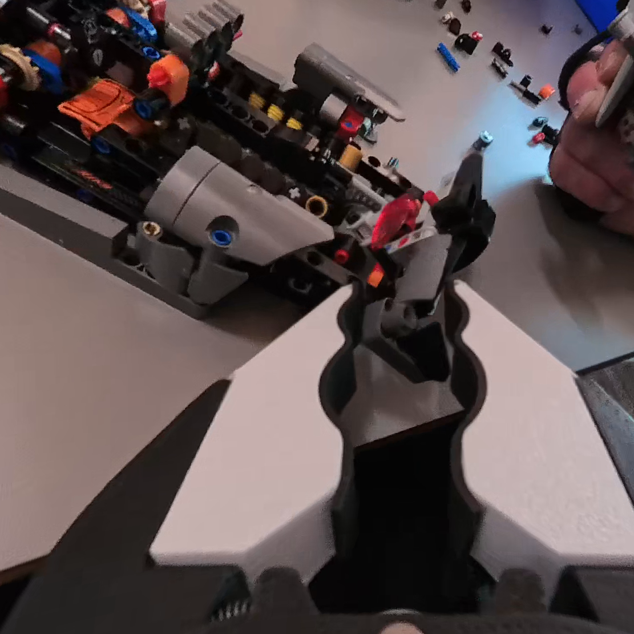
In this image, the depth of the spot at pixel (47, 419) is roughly 0.139 m.
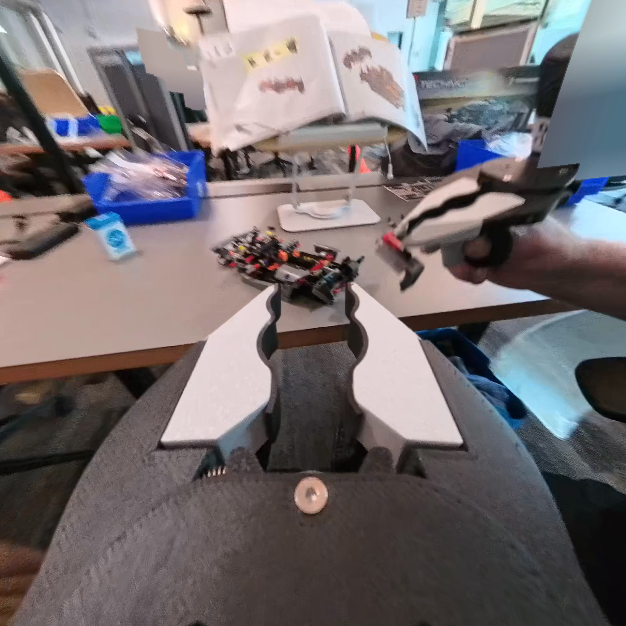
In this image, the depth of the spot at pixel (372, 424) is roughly 0.067 m.
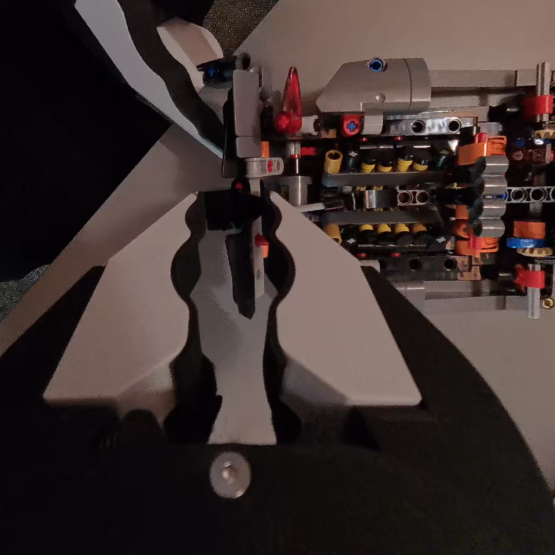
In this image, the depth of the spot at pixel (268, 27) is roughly 0.173 m.
